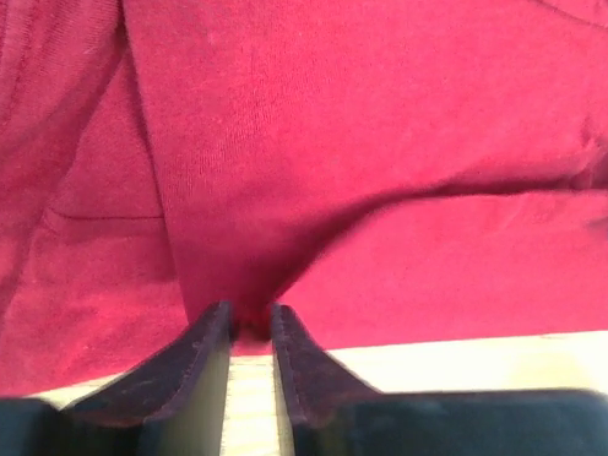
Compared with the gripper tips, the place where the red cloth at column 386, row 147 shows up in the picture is higher.
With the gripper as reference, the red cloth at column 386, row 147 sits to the right.
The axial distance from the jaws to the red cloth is 63 millimeters.
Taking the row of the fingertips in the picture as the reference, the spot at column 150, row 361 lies below it.
